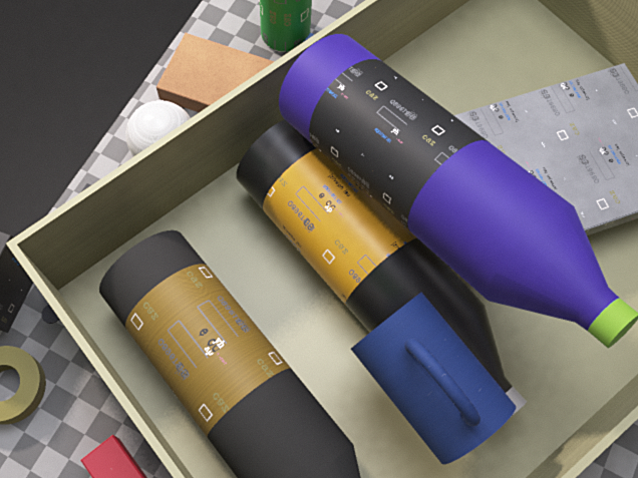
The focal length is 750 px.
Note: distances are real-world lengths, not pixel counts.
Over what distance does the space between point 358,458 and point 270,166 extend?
0.858 feet

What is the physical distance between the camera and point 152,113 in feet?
2.262

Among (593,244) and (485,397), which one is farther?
(593,244)

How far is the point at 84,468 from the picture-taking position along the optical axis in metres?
0.632

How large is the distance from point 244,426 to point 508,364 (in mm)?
253

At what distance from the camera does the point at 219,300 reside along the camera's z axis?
611 millimetres

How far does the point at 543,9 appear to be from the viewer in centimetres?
83.0

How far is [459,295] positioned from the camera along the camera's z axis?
0.617 m

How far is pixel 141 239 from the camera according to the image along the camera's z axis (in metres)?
0.710

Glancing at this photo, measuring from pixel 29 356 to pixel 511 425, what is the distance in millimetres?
423

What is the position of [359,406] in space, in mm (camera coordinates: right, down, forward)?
(35, 146, 661)

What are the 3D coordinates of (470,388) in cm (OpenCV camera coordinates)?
(10.6, 10.5, 53.5)

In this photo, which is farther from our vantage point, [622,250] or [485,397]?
[622,250]

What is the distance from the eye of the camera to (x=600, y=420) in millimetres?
618

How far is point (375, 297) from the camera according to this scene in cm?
61.9

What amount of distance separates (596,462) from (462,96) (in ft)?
1.217
